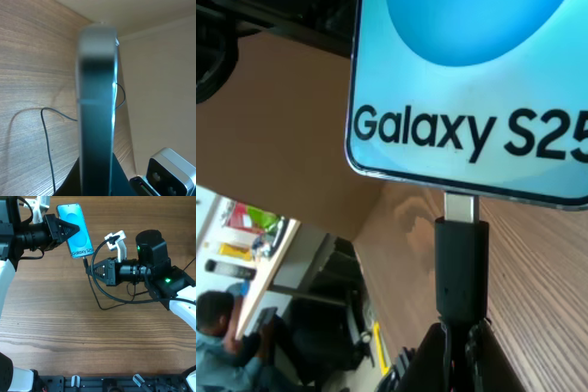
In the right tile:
Between the black plug at (x=459, y=271) and the spot at (x=324, y=384), which is further from where the shot was taken?

It's the spot at (x=324, y=384).

Estimate the real-world distance between the black plug at (x=459, y=271) and the spot at (x=285, y=328). Report lengths in inches.

I'd say 94.9 inches.

Would you say the spot at (x=368, y=212) is behind the phone at (x=494, y=81), depth-wise, from the camera's view? Answer yes or no.

Yes.

Please tell me the depth of the spot at (x=285, y=328) as seen from the camera. Report lengths in inches.

It's roughly 90.7 inches from the lens.

Quick one: depth of the spot at (x=224, y=374)? Report lengths in inches.

79.8 inches.

